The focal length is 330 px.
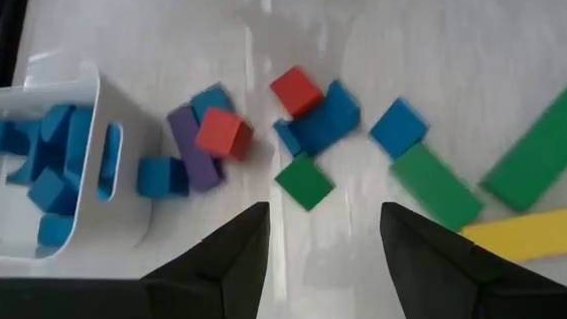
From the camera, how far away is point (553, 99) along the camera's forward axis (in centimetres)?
22.6

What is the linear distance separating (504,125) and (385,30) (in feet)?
0.388

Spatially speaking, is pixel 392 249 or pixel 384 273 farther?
pixel 384 273

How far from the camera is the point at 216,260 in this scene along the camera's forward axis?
0.067 m

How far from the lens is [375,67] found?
26.6 cm

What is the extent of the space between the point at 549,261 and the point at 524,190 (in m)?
0.048

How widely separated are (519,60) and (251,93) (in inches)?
8.28

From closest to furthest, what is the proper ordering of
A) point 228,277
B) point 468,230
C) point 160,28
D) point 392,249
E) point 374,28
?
1. point 228,277
2. point 392,249
3. point 468,230
4. point 374,28
5. point 160,28

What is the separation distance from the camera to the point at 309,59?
0.283 metres

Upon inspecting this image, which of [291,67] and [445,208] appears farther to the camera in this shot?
[291,67]

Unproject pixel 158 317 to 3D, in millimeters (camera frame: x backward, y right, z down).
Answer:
(-39, -15, 19)

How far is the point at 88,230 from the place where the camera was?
0.212 metres

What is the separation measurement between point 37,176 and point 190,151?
0.466ft

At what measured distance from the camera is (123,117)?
0.250 metres

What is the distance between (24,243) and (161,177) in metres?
0.171

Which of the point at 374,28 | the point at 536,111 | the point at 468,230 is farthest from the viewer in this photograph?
the point at 374,28

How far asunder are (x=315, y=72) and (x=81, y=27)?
0.907 ft

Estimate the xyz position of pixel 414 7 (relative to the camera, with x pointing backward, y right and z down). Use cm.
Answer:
(-27.0, 10.9, -12.7)

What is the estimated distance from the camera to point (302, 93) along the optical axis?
25.1cm

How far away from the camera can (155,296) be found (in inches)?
1.49

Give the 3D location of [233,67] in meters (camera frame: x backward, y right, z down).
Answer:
(-0.301, -0.046, -0.084)

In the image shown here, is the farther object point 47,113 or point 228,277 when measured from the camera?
point 47,113

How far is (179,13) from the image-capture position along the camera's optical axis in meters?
0.333
